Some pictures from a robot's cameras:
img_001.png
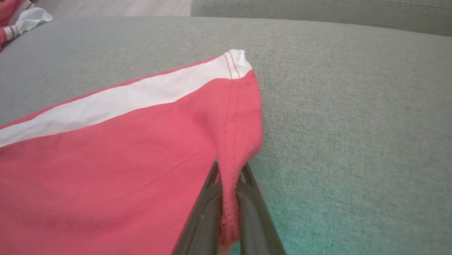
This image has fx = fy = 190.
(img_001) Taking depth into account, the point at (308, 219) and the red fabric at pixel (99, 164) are 6.0 inches apart.
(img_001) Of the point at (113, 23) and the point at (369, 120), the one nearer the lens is the point at (369, 120).
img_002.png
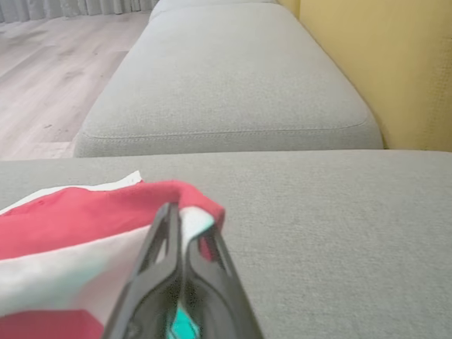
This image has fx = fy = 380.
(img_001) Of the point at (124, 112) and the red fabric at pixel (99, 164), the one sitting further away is the point at (124, 112).
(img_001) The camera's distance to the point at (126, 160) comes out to 5.4 inches.
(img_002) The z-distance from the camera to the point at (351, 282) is 12.7 inches.
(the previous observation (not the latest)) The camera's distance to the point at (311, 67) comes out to 7.1 inches.
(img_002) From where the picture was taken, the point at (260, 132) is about 26.1 inches away.
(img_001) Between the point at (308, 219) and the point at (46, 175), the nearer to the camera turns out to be the point at (308, 219).
